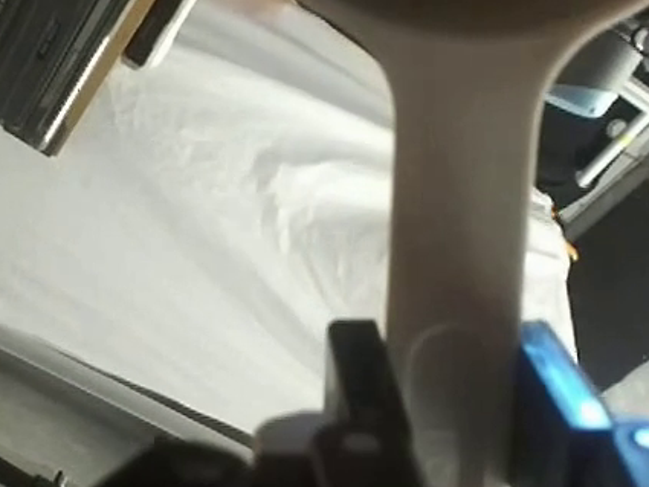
What's the distance to pixel (x=512, y=351) from the camera position? Use a full sentence.
Answer:
The distance between the lens and pixel (x=512, y=351) is 0.16 m.
depth of pixel (x=297, y=238)
Use a full sentence.
Answer:
Pixel (x=297, y=238) sits 2.22 m from the camera.
Pixel (x=66, y=209) or pixel (x=245, y=78), which one's closer? Use a full sentence.
Answer:
Checking pixel (x=245, y=78) against pixel (x=66, y=209), the one with less depth is pixel (x=66, y=209).
